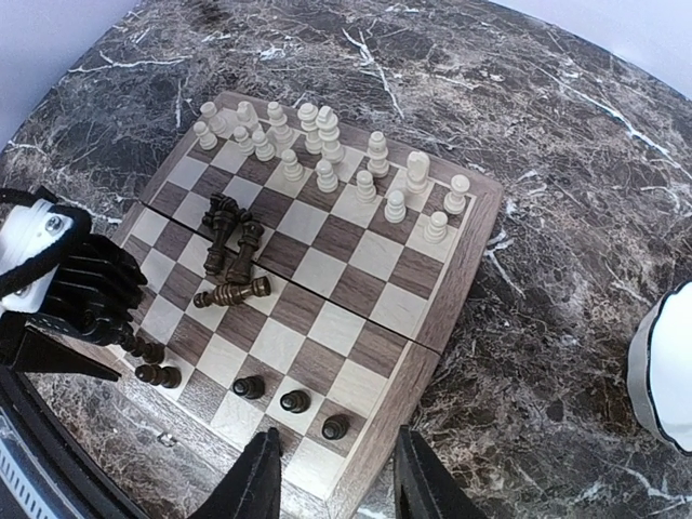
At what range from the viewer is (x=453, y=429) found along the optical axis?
23.5 cm

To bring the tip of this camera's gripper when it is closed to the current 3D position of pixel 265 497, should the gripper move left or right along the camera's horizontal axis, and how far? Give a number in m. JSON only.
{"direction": "left", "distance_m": 0.018}

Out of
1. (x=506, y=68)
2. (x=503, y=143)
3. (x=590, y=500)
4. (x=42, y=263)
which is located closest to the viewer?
(x=42, y=263)

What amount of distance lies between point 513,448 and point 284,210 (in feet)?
0.81

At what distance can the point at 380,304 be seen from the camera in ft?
0.81

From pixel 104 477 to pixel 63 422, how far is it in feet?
0.23

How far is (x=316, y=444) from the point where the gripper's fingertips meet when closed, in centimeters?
14.3

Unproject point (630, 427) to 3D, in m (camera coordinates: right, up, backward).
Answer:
(0.236, -0.134, -0.211)

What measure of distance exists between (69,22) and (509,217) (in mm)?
739

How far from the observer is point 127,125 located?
0.39 metres

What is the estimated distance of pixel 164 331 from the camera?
0.848 feet

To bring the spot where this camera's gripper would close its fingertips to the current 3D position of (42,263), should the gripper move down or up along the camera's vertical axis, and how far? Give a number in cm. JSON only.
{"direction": "up", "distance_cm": 5.1}

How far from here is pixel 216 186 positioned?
0.30m

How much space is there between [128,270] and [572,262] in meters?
0.31

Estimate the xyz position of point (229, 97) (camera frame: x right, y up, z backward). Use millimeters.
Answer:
(-107, 163, -339)

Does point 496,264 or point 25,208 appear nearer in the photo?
point 25,208

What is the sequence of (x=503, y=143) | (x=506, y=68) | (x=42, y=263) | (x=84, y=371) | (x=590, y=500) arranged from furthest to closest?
(x=506, y=68) → (x=503, y=143) → (x=590, y=500) → (x=84, y=371) → (x=42, y=263)

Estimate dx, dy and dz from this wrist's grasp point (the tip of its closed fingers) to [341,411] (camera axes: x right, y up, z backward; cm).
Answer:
(0.3, -4.5, -13.2)

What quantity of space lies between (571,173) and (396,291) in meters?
0.21

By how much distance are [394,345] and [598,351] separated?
0.17m

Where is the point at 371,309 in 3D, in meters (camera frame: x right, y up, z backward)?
(0.024, -0.033, -0.247)

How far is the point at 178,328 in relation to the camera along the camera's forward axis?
0.26 m

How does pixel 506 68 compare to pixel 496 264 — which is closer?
pixel 496 264

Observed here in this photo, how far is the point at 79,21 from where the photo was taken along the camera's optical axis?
0.45 metres

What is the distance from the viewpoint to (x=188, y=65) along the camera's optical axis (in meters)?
0.41

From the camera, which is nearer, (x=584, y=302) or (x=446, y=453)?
(x=446, y=453)

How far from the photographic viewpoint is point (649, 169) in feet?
0.94
